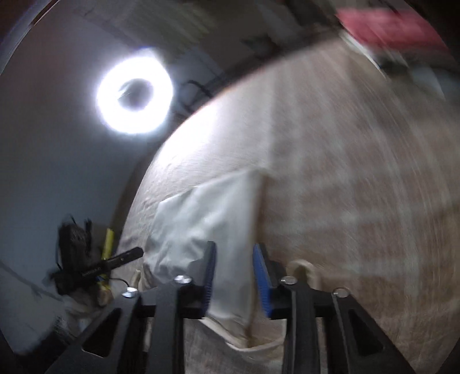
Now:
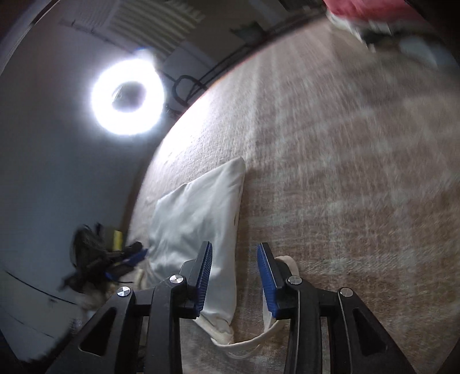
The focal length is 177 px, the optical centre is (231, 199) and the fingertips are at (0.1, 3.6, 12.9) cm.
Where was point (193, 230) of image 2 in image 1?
[203, 232]
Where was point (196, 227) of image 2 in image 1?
[208, 230]
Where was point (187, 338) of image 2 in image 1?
[190, 344]
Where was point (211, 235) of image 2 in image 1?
[224, 238]
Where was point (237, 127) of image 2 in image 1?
[251, 137]
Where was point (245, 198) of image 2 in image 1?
[262, 205]
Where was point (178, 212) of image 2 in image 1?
[186, 214]
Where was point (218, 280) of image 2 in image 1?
[232, 284]
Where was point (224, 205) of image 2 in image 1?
[241, 210]
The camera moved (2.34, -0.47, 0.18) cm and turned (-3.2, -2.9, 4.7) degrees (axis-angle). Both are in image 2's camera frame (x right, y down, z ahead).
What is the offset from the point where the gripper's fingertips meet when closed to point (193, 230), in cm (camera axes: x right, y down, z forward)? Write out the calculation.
In image 1: (203, 232)
Lens distortion: small
Without the rotation = (203, 232) rotated by (3.2, 2.9, -4.7) degrees = (215, 223)
Parallax in x = 215 - 193 = 22 px
Pixels from centre = 215 - 231 = -16 px
Depth = (focal length * move right - pixels from centre * move ahead) / parallax = (177 * 2.34 - (-16) * 0.18) / 22 = (414.18 - (-2.88)) / 22 = 417.06 / 22 = 19.0 cm
Right of the camera: about -4.3 cm
Down from the camera: about 3.4 cm
From the fingertips = (right, down, depth) - fingertips = (-4.3, 3.4, 19.0) - (0.1, 3.6, 12.9) = (-4.4, -0.2, 6.1) cm
Between the fingers? no
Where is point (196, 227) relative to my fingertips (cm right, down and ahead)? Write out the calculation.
In image 1: (208, 230)
Lens distortion: small
Without the rotation = (208, 230) rotated by (3.2, 2.9, -4.7) degrees = (219, 221)
Parallax in x = 219 - 196 = 23 px
Pixels from centre = 219 - 231 = -12 px
Depth = (focal length * move right - pixels from centre * move ahead) / parallax = (177 * 2.34 - (-12) * 0.18) / 23 = (414.18 - (-2.16)) / 23 = 416.34 / 23 = 18.1 cm
Right of the camera: about -3.7 cm
Down from the camera: about 3.0 cm
From the fingertips = (right, down, depth) - fingertips = (-3.7, 3.0, 18.1) - (0.1, 3.6, 12.9) = (-3.8, -0.6, 5.2) cm
Between the fingers? no
